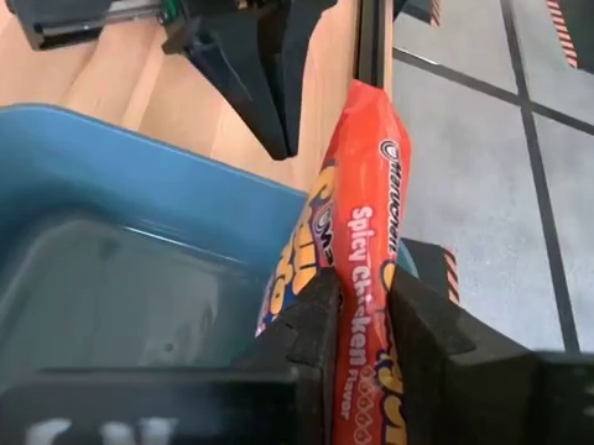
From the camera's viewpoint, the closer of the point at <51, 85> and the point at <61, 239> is the point at <61, 239>.
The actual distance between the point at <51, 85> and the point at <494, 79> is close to 197.5 cm.
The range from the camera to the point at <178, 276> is 23.4 cm.
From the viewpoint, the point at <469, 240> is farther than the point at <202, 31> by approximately 120.4 cm.
